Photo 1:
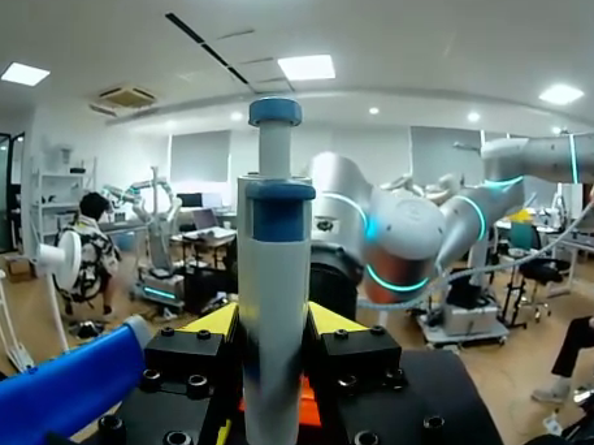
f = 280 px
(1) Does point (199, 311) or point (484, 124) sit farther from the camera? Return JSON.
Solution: {"answer": "point (484, 124)"}
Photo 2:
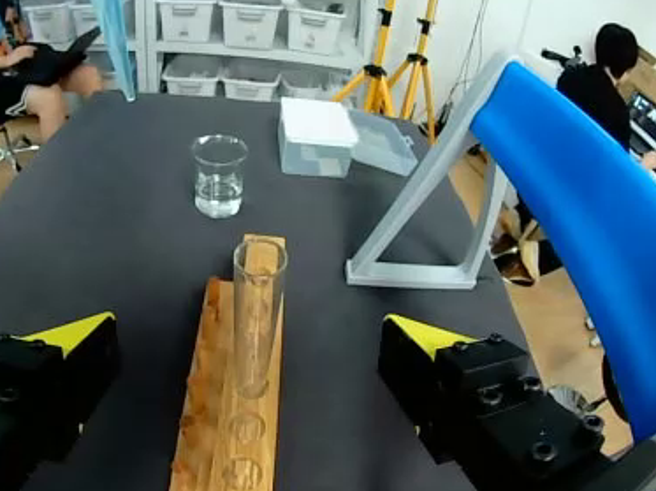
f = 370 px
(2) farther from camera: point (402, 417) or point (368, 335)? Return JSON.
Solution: {"answer": "point (368, 335)"}
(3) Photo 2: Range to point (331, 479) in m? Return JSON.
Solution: {"answer_m": 0.26}
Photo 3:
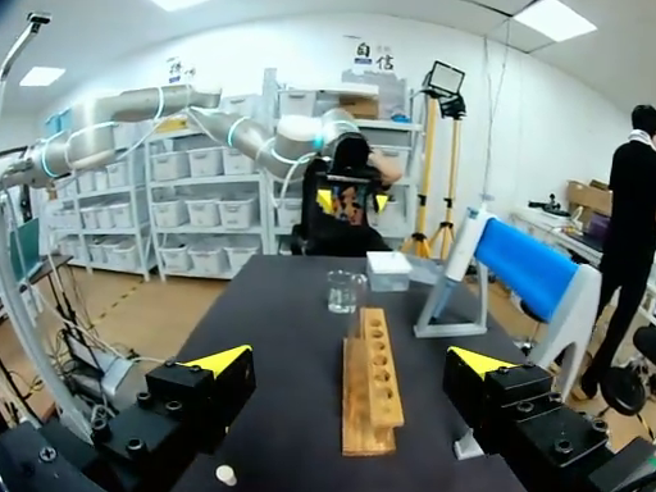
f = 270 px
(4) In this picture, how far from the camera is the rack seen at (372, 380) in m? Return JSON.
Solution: {"answer_m": 0.30}
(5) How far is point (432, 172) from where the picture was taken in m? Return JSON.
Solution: {"answer_m": 2.34}
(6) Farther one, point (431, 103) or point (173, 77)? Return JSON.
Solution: {"answer": "point (173, 77)"}
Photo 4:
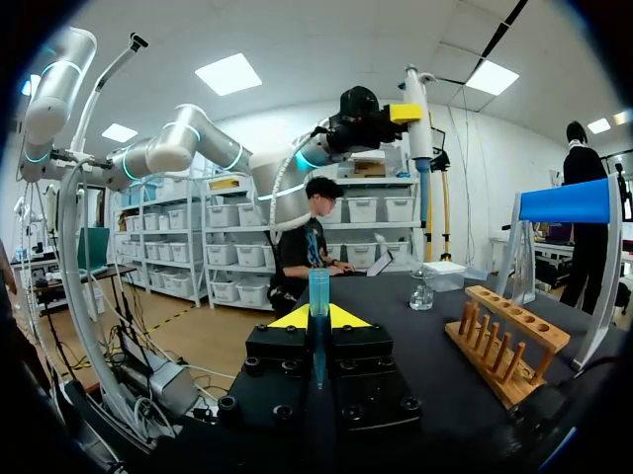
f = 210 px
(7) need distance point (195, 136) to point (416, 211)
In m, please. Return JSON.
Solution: {"answer_m": 2.15}
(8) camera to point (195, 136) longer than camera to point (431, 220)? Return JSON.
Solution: {"answer": false}
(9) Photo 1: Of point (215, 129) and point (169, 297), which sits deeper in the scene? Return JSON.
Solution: {"answer": "point (215, 129)"}
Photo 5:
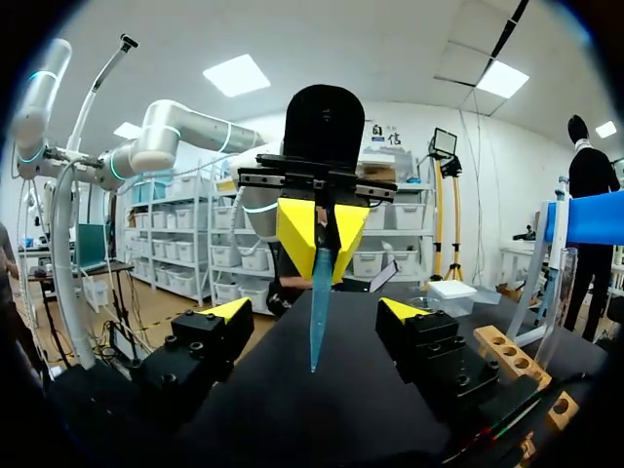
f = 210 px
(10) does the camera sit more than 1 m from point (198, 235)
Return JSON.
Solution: {"answer": true}
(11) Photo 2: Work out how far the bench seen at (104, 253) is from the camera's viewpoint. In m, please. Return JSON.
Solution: {"answer_m": 0.36}
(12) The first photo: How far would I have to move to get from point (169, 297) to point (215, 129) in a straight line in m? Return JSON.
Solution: {"answer_m": 4.08}
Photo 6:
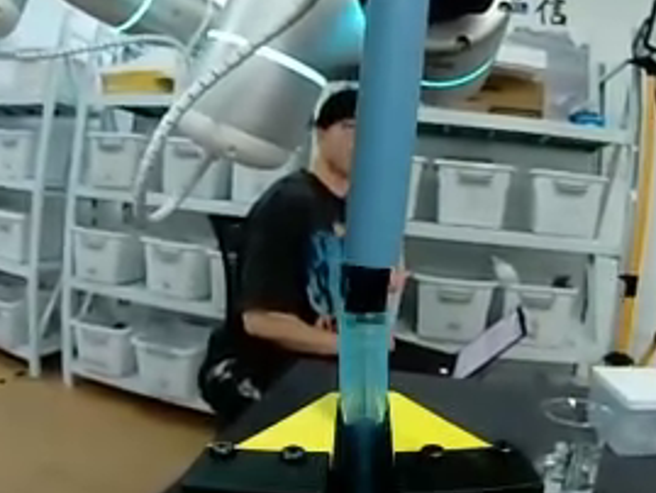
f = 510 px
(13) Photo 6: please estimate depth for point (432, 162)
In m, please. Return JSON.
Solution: {"answer_m": 1.87}
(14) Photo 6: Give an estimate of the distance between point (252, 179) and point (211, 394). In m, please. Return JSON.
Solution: {"answer_m": 0.90}
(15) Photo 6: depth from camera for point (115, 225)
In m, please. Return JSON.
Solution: {"answer_m": 2.63}
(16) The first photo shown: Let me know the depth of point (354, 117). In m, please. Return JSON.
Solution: {"answer_m": 4.55}
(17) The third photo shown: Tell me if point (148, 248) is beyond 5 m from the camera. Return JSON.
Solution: {"answer": false}
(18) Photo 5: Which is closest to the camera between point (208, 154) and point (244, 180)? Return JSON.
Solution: {"answer": "point (244, 180)"}
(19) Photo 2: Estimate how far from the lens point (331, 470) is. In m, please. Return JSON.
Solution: {"answer_m": 0.26}
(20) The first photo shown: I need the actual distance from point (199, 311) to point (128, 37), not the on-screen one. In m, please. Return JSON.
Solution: {"answer_m": 2.74}
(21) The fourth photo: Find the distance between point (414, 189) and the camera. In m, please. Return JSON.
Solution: {"answer_m": 2.08}
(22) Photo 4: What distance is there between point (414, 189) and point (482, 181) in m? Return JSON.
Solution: {"answer_m": 1.23}
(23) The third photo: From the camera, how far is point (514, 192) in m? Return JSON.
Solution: {"answer_m": 2.37}
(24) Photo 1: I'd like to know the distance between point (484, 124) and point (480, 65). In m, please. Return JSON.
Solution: {"answer_m": 2.28}
